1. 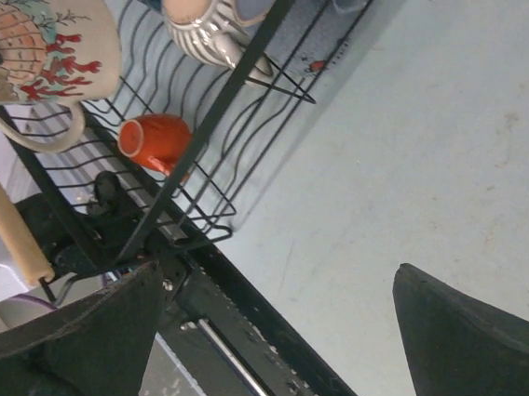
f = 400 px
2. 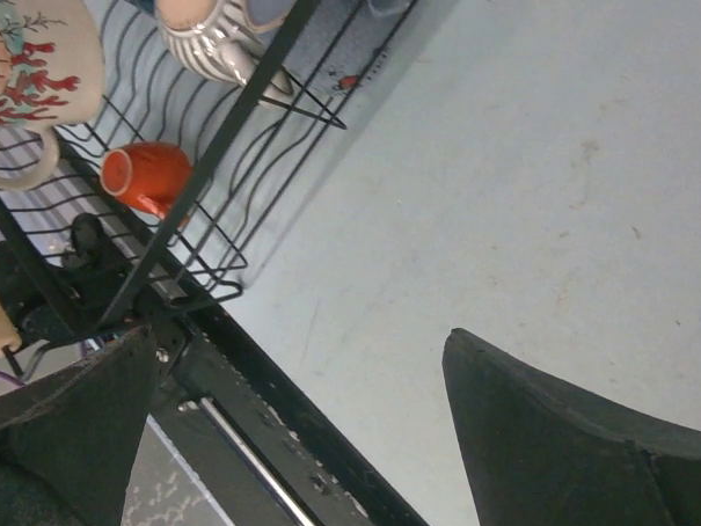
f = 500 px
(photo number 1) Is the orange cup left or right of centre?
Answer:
left
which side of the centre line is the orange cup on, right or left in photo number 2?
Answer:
left
